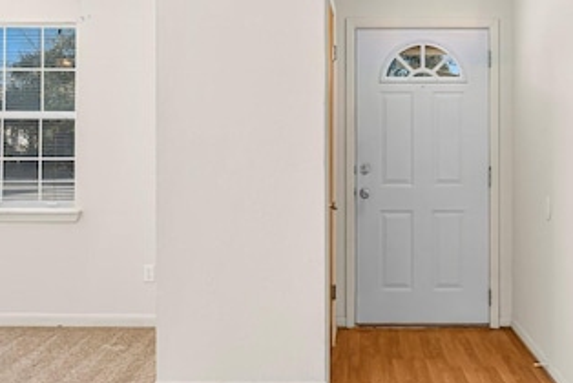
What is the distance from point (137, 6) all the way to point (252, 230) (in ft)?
7.51

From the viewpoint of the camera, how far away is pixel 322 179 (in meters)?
3.68

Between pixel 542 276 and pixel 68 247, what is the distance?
3276mm

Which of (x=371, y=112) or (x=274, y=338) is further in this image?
(x=371, y=112)

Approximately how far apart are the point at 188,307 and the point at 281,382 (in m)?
0.61

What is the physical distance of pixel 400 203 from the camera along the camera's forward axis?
16.7 feet

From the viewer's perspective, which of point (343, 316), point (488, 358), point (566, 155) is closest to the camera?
point (566, 155)

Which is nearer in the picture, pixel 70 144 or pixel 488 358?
pixel 488 358

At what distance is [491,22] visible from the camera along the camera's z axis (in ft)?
16.2

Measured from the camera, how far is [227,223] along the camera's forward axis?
3.74 m

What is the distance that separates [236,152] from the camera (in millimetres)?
3715

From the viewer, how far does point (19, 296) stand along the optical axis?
5.40 meters

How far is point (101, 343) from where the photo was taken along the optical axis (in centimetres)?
491

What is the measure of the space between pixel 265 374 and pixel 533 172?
6.69ft

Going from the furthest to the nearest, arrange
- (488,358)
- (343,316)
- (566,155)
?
(343,316)
(488,358)
(566,155)

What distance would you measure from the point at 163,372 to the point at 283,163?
1.23 m

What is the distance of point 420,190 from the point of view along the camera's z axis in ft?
16.7

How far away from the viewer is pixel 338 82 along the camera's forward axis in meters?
4.99

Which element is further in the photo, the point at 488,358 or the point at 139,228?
the point at 139,228

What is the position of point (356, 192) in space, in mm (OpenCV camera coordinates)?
(507, 4, 5105)

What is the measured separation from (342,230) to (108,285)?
1.71m

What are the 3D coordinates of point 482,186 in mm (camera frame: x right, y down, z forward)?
(1405, -32, 5031)

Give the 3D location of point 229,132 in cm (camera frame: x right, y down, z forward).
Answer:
(-29, -31, 371)
